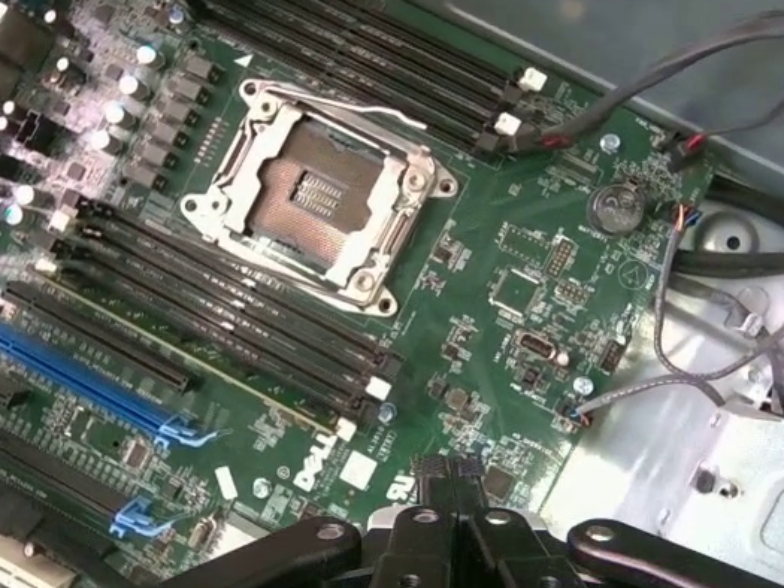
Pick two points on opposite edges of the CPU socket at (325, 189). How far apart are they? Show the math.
Physical span: about 8.3 cm
Edge pixels: (233, 143), (409, 232)
Span in the image = sqrt((409 - 233)^2 + (232 - 143)^2) = 197 px
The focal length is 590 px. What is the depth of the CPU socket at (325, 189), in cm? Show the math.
Distance from the camera = focal length * physical span / span in the image = 590 * 8.3 / 197 = 24.9 cm
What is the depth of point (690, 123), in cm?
23.5
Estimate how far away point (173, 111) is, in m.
0.25
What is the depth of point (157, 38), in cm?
25.5
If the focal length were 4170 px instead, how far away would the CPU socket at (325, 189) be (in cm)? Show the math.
Distance from the camera = focal length * physical span / span in the image = 4170 * 8.3 / 197 = 175.7 cm
